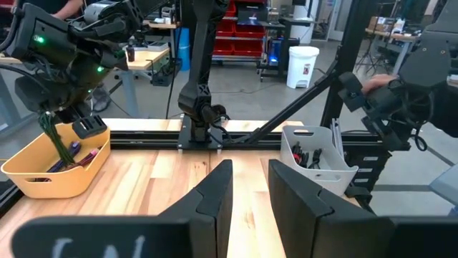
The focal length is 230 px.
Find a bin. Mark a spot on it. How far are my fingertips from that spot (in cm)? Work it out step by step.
Where the fingertips would meet: at (252, 171), depth ≈ 11.0 cm
Bin: at (303, 54), depth ≈ 338.1 cm
Ahead = object depth - fingertip depth = 338.1 - 11.0 = 327.1 cm
Right of the fingertips ≈ 104.7 cm
Down from the fingertips ≈ -114.6 cm
Distance = √(ahead² + right² + down²) = √(327.1² + 104.7² + (-114.6)²) = 362.1 cm
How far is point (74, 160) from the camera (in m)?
0.573
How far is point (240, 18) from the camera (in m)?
3.759
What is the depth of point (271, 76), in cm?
403.1
